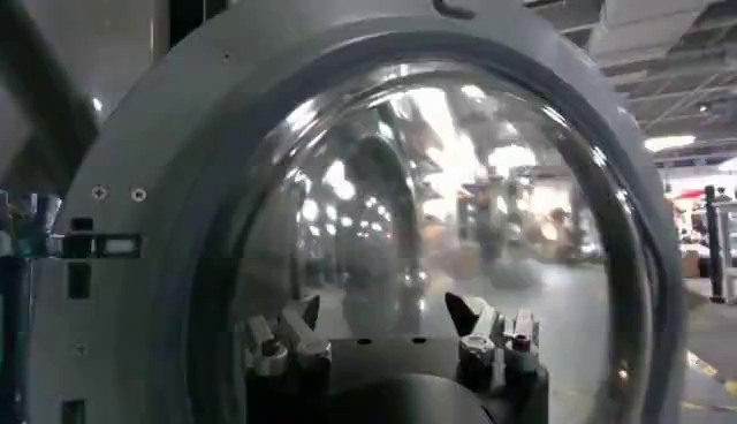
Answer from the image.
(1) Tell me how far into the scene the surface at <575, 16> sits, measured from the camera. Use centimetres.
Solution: 580.9
